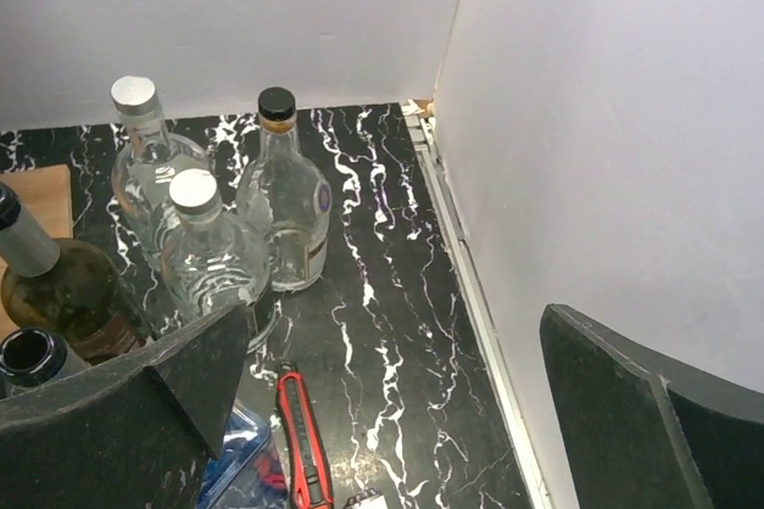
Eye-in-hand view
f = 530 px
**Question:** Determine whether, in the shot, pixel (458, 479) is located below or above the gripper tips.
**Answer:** below

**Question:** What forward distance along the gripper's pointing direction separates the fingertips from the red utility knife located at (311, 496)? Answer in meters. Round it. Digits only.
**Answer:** 0.05

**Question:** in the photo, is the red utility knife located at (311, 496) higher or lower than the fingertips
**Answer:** lower

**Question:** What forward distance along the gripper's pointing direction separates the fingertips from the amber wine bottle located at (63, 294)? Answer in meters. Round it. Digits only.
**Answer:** 0.13

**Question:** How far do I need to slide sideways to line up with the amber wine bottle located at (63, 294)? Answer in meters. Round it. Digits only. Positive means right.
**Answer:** -0.23

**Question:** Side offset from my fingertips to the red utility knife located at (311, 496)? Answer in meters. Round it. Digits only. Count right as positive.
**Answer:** -0.08

